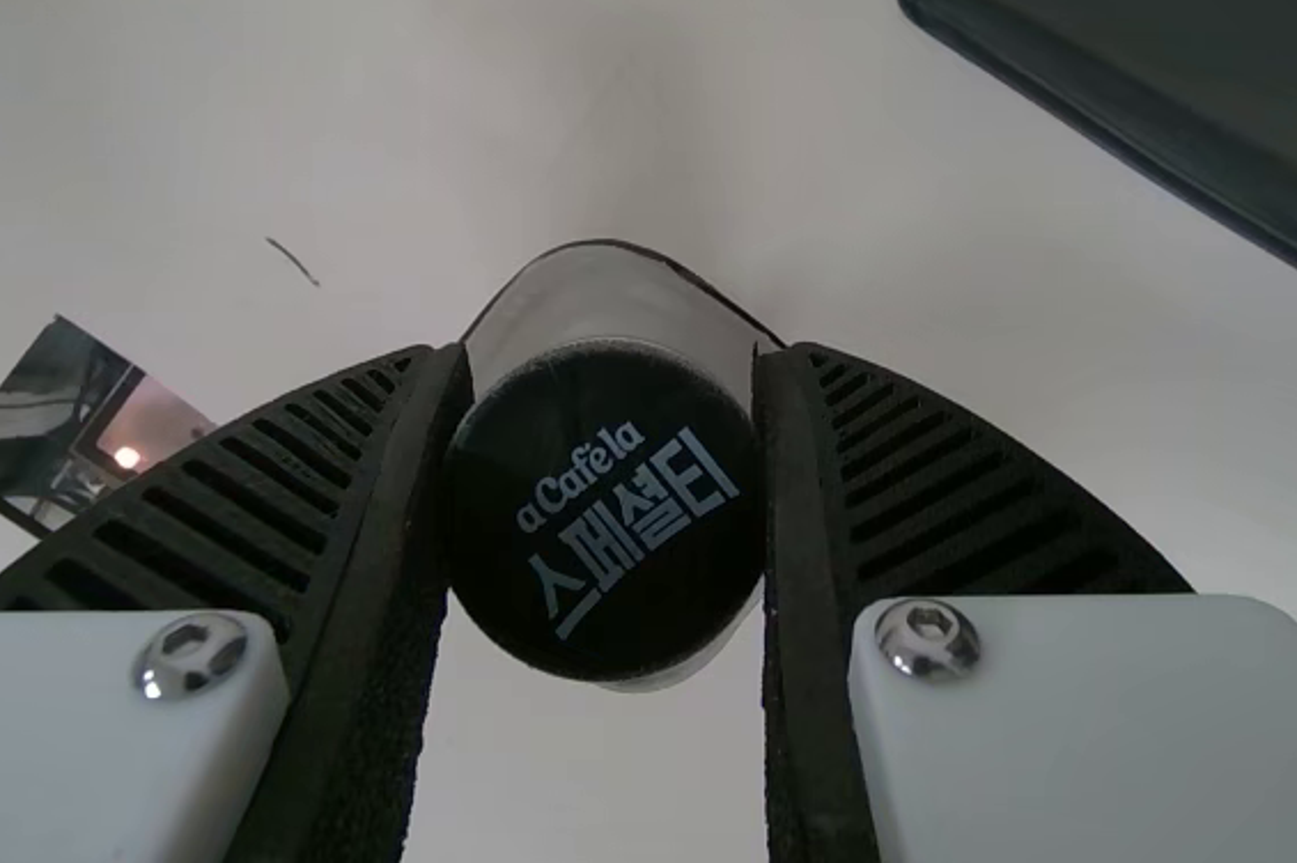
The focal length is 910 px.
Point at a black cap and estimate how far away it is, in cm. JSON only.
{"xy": [602, 471], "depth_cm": 9.9}
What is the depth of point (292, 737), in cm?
6.3
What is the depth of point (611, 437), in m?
0.10
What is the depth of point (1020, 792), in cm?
5.2
